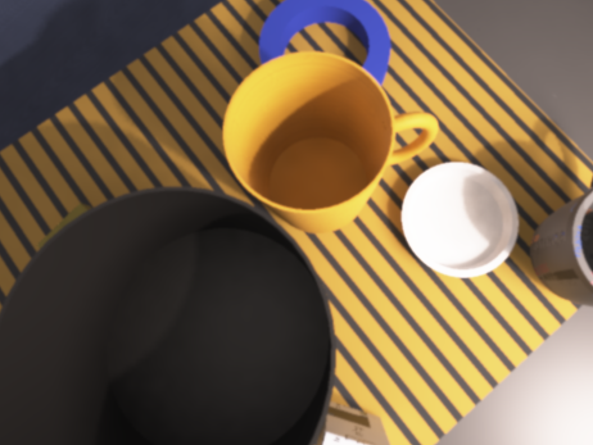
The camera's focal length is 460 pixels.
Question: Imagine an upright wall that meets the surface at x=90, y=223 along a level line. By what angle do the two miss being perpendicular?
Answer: 89°

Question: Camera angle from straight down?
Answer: 11°

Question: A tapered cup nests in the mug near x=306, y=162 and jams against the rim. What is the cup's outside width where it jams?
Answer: 96 mm

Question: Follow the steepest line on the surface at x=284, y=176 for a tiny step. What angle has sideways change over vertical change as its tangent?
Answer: 90°

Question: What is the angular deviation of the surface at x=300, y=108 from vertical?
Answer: 4°

